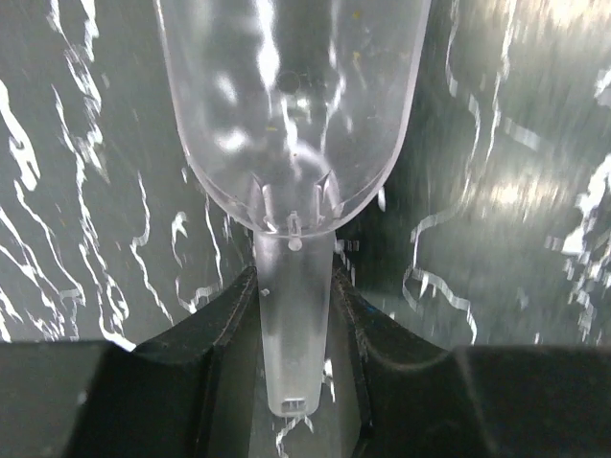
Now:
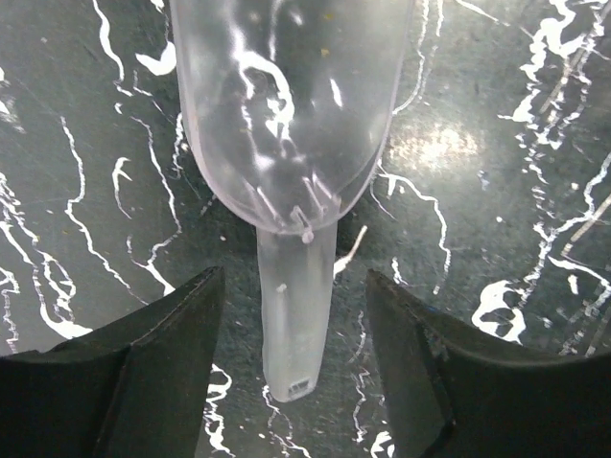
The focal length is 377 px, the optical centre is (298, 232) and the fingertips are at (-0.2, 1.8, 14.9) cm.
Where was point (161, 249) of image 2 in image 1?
[203, 293]
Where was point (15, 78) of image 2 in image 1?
[110, 141]
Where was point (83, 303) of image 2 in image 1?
[134, 324]
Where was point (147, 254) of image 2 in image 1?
[191, 294]
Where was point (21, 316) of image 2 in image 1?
[83, 323]
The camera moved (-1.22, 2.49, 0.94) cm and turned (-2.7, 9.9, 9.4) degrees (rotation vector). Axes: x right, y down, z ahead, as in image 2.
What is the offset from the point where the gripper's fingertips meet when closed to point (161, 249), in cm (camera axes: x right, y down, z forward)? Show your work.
Same point in image 1: (203, 293)
Lens distortion: small
With the camera's turn undone = (203, 293) rotated by (2.7, -9.9, -9.4) degrees = (142, 299)
Parallax in y = 299 - 249 = 50 px
Pixels from centre = 299 - 232 = 67 px
Depth = (focal length * move down - pixels from centre * move ahead) / parallax = (377 * 2.49 - 67 * 0.94) / 50 = (938.73 - 62.98) / 50 = 875.75 / 50 = 17.5 cm
Right of the camera = (x - centre x) * depth / focal length = (161 - 298) * 17.5 / 377 = -6.4 cm
Down from the camera = (y - centre y) * depth / focal length = (249 - 232) * 17.5 / 377 = 0.8 cm
Offset = (right, down, depth) - fingertips = (-6.4, 0.8, 17.5) - (-0.2, 1.8, 14.9) = (-6.2, -1.0, 2.6) cm
Is that point where the fingertips would close? no
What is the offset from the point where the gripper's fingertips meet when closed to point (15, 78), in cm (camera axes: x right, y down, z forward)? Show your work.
Same point in image 1: (110, 141)
Lens distortion: small
With the camera's turn undone = (110, 141) rotated by (2.7, -9.9, -9.4) degrees = (1, 152)
Parallax in y = 152 - 78 = 74 px
Pixels from centre = 152 - 232 = -80 px
Depth = (focal length * move down - pixels from centre * move ahead) / parallax = (377 * 2.49 - (-80) * 0.94) / 74 = (938.73 - (-75.2)) / 74 = 1013.93 / 74 = 13.7 cm
Right of the camera ≈ -10.5 cm
Down from the camera ≈ -5.7 cm
Offset = (right, down, depth) - fingertips = (-10.5, -5.7, 13.7) - (-0.2, 1.8, 14.9) = (-10.3, -7.5, -1.2) cm
Is that point where the fingertips would close? no
